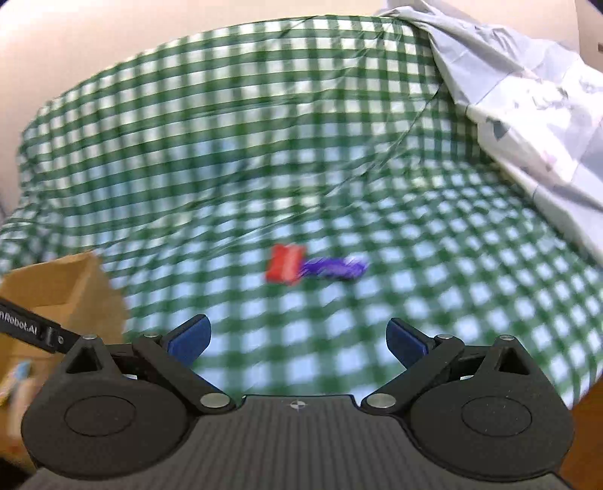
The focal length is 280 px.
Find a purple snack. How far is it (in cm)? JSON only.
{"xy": [323, 267], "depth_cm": 43.2}
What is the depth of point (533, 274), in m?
0.368
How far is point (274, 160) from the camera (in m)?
0.615
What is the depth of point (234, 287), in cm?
45.1
